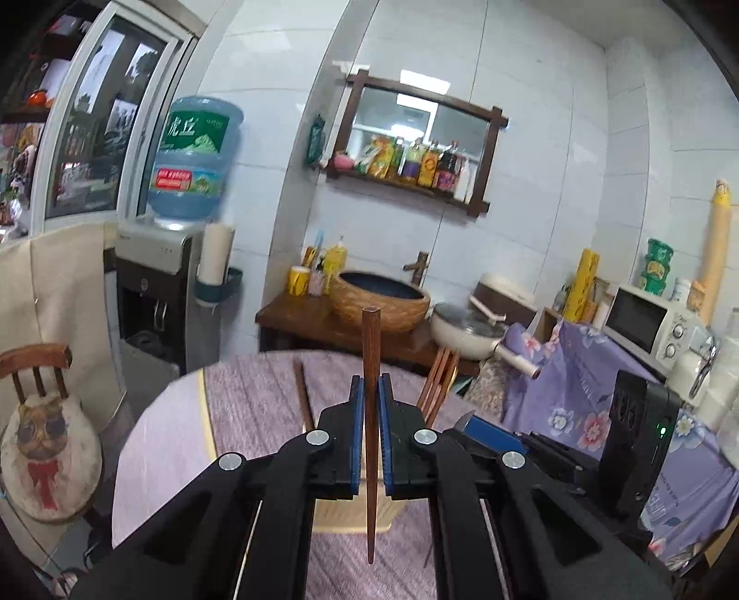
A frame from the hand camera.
Give me the depth of the spot at <347, 138>. Report lengths in cm. Answer: 110.5 centimeters.
Is it the case that the dark wooden chopstick seen at <370, 342> is closer to the camera than the pot seen at <467, 333>? Answer yes or no. Answer: Yes.
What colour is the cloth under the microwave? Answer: Purple with flowers
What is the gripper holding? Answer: A brown wooden chopstick
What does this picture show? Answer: A wide-angle view of a tiled room where a black gripper is over a round table, with a water dispenser, a basin, a mirror and a microwave behind it.
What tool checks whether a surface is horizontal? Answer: A spirit level
